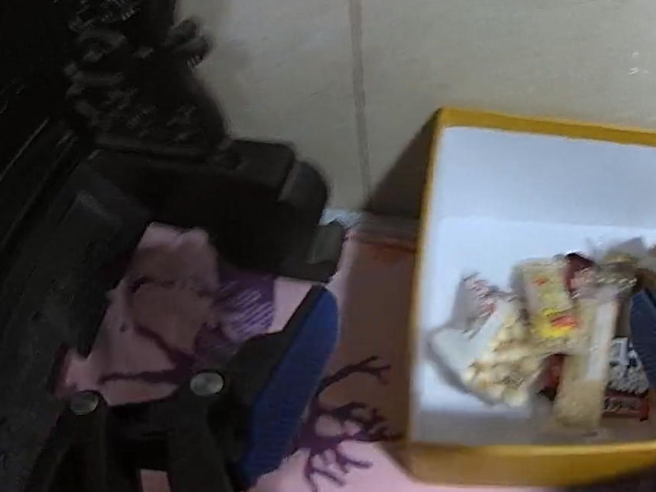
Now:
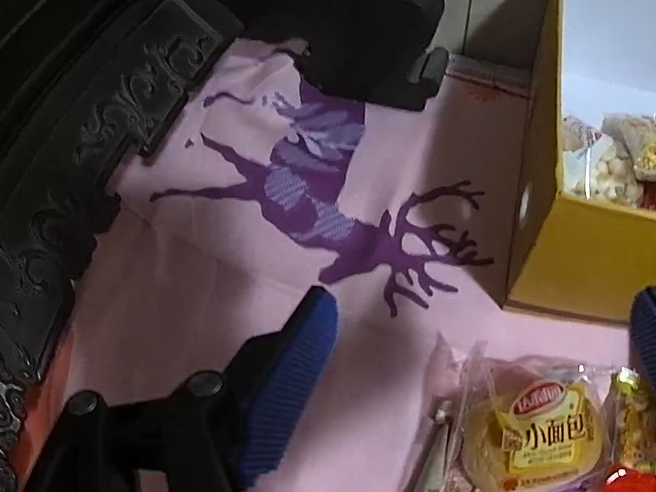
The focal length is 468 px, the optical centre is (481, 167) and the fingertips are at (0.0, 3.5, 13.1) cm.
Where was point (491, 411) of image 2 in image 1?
out of view
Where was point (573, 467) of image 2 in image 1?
out of view
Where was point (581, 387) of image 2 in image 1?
out of view
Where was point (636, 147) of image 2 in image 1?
[535, 311]
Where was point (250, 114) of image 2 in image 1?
[172, 299]
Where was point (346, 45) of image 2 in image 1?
[244, 232]
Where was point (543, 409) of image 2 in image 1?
out of view
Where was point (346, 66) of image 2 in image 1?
[250, 248]
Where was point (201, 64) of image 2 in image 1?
[118, 257]
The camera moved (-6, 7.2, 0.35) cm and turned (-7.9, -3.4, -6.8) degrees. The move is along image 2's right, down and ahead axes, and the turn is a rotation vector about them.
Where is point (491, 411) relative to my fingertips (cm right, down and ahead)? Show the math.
In image 1: out of view, so can't triangulate
Depth ≈ 19.3 cm
Right of the camera ≈ 0.5 cm
Down from the camera ≈ 11.2 cm
Offset = (right, down, depth) - fingertips = (0.5, 11.2, 19.3) - (0.0, 3.5, 13.1) = (0.5, 7.7, 6.2) cm
Would closing now pinch that exact spot? no
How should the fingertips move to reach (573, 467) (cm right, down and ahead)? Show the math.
In image 1: out of view, so can't triangulate
Depth ≈ 18.4 cm
Right of the camera ≈ 4.4 cm
Down from the camera ≈ 14.1 cm
Offset = (right, down, depth) - fingertips = (4.4, 14.1, 18.4) - (0.0, 3.5, 13.1) = (4.4, 10.6, 5.3) cm
Would closing now pinch that exact spot? no
